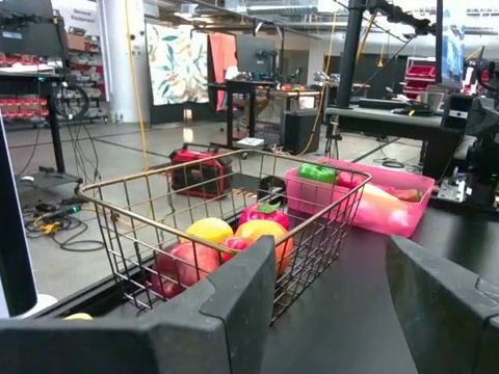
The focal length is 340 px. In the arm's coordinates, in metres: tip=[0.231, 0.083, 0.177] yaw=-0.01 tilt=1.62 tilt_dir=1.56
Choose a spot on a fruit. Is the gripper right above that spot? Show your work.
Fruit: at (264, 211)
Going straight down, the gripper lands: below the picture
Offset right in the picture: about -0.052 m
Offset up in the picture: about 0.339 m
Picture right, in the arm's axes = (cos(yaw), sin(yaw)) = (cos(-0.01), sin(-0.01)) = (1.000, -0.010)
Picture up, in the arm's axes = (-sin(yaw), cos(yaw)) = (0.010, 1.000)
Move = offset right * picture right + offset up * picture up = -0.052 * (1.000, -0.010) + 0.339 * (0.010, 1.000) = (-0.049, 0.340) m
Goal = tip + move = (0.231, 0.083) + (-0.049, 0.340) = (0.182, 0.423) m
Distance to move = sqrt((-0.049)^2 + 0.340^2) = 0.344 m
Lined up (within 0.02 m)? 0.344 >= 0.02, so no
